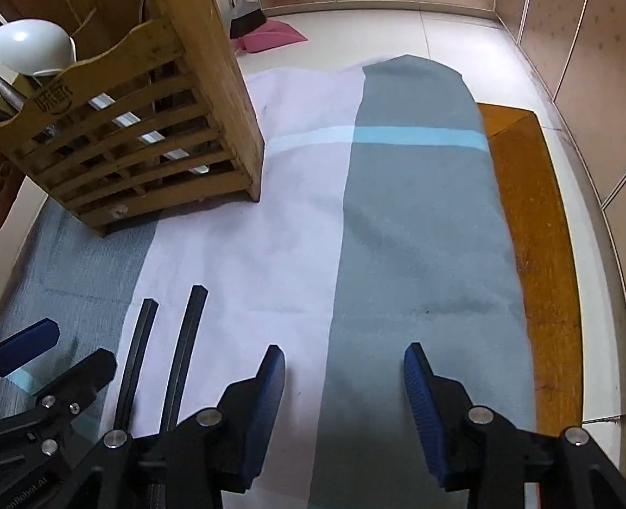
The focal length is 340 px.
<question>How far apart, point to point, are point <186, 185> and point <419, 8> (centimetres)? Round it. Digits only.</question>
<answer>162</answer>
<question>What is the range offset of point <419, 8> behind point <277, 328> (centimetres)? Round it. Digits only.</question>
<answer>105</answer>
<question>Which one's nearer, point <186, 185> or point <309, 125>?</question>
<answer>point <186, 185></answer>
